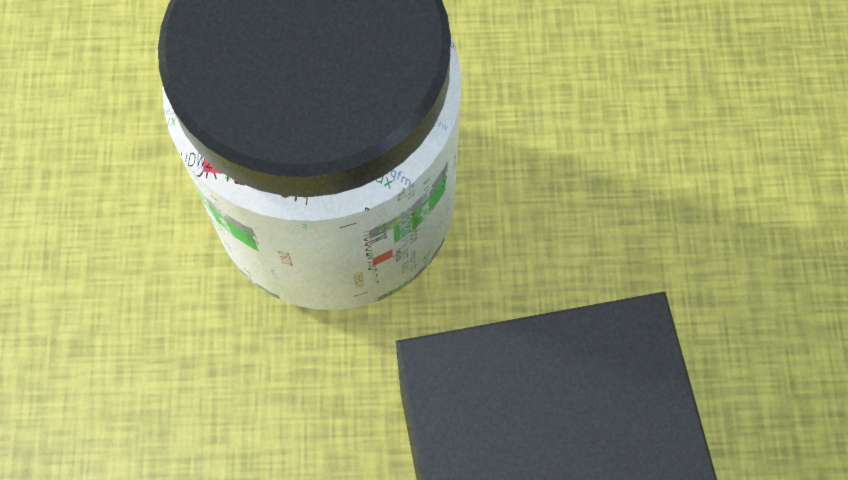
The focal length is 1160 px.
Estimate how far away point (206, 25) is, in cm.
25.1
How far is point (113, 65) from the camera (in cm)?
35.4
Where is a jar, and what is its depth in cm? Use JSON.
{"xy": [317, 137], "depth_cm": 24.1}
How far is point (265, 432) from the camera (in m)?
0.31
